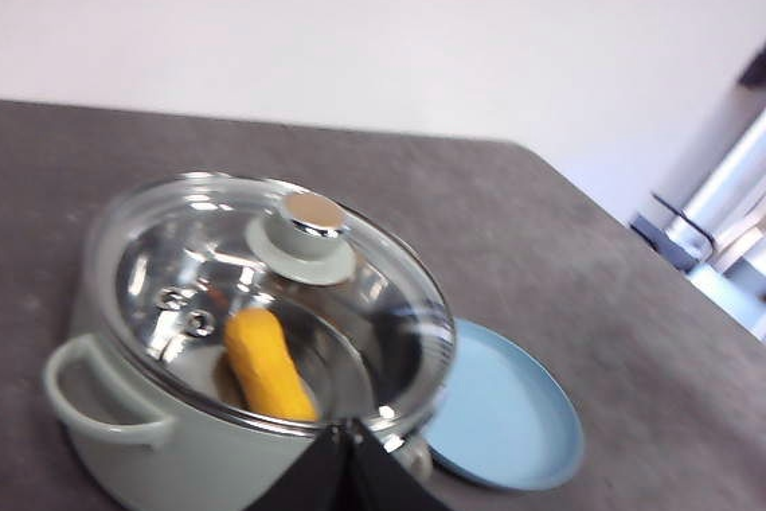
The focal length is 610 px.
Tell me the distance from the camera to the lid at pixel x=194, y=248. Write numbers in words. four hundred thirty-eight millimetres
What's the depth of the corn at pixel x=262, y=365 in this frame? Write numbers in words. four hundred eleven millimetres
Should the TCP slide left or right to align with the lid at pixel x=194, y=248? left
